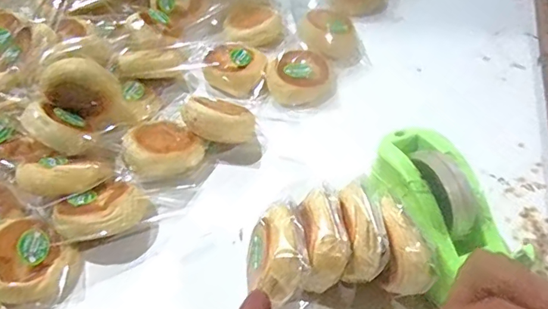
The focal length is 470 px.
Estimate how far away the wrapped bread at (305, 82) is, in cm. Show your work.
Edge pixels: (265, 78), (336, 78)
Physical size ~ 10.0 cm
Size in pixels = 336 - 265 = 71 px
Depth = focal length * physical size / size in pixels = 470 * 10.0 / 71 = 66.2 cm
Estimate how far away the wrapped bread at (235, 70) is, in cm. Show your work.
Edge pixels: (205, 55), (261, 80)
Physical size ~ 8.8 cm
Size in pixels = sqrt((261 - 205)**2 + (80 - 55)**2) = 61 px
Depth = focal length * physical size / size in pixels = 470 * 8.8 / 61 = 67.8 cm
